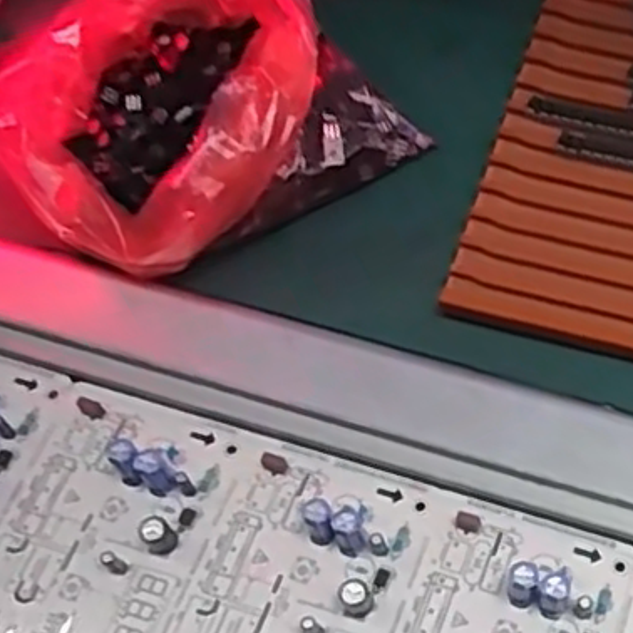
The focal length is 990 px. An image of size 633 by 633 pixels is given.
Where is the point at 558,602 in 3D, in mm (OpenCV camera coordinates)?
(81, 96, 318)

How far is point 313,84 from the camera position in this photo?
418 mm

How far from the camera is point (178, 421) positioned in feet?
1.283

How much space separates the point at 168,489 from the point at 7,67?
17.6 centimetres

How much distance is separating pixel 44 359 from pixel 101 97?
0.117m

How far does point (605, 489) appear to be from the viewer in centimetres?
33.9

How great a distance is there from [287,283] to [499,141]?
10.5 centimetres

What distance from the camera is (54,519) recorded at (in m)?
0.379

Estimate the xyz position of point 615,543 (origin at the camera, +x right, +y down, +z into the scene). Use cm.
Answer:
(10.6, 8.0, 33.6)

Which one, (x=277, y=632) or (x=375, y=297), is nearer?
(x=277, y=632)

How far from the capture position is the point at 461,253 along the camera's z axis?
396 millimetres

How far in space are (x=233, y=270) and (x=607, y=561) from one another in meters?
0.191

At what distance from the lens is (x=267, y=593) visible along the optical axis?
351 mm

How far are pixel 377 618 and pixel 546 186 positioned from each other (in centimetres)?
18.5

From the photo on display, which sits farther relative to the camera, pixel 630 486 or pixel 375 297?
pixel 375 297

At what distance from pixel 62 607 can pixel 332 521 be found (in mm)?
101

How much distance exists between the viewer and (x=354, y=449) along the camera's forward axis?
37.2 cm

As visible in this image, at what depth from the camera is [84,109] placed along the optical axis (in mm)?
454

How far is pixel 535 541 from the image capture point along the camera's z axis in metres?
0.344

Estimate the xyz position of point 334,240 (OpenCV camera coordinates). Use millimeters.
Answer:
(9, -30, 422)
